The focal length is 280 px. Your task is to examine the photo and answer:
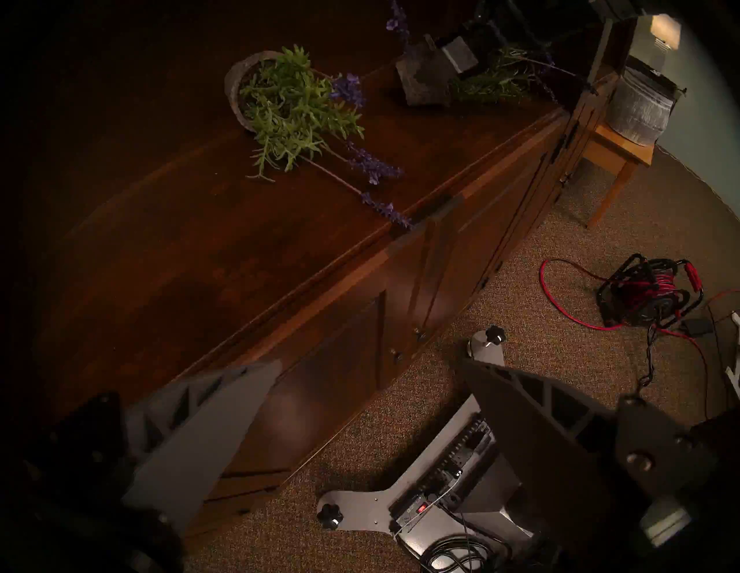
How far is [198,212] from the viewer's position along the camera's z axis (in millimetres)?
274

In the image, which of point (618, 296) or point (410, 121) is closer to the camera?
point (410, 121)

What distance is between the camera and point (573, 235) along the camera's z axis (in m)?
1.248

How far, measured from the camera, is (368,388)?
0.605 metres

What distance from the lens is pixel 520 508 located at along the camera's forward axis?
0.523 meters

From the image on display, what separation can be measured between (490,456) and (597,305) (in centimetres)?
81.9

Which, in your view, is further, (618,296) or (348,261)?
(618,296)

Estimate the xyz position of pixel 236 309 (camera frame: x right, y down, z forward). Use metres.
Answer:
(-0.105, 0.017, 0.215)

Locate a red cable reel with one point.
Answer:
(648, 291)

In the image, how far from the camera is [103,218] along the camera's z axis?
0.279m

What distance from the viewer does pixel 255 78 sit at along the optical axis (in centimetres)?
28.0

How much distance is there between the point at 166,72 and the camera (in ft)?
0.839

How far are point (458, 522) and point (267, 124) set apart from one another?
88.7 centimetres

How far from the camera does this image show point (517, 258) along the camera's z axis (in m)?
1.173

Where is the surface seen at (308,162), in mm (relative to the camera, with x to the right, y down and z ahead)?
(-69, -144, 312)

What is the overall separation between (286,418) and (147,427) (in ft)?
1.037

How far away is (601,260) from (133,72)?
164.6 centimetres

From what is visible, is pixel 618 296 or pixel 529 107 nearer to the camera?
pixel 529 107

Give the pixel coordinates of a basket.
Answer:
(636,103)
